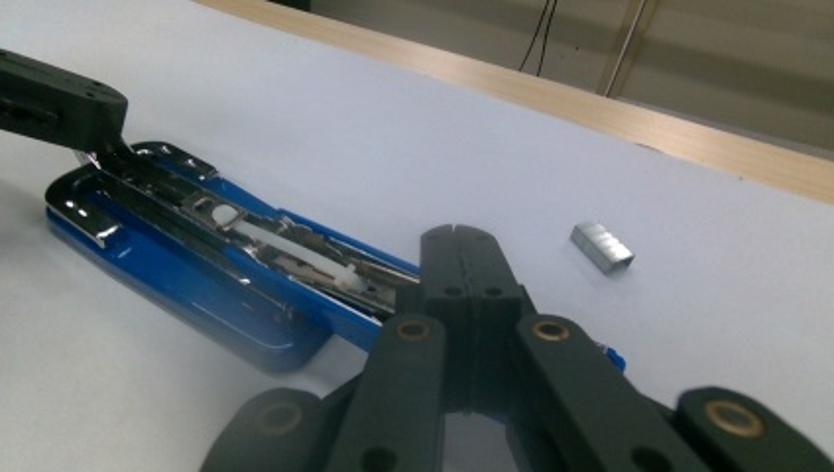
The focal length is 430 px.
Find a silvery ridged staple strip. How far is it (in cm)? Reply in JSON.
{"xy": [600, 246], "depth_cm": 17.7}
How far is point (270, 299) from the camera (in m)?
0.133
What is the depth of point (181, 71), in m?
0.281
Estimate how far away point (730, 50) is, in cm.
107.8
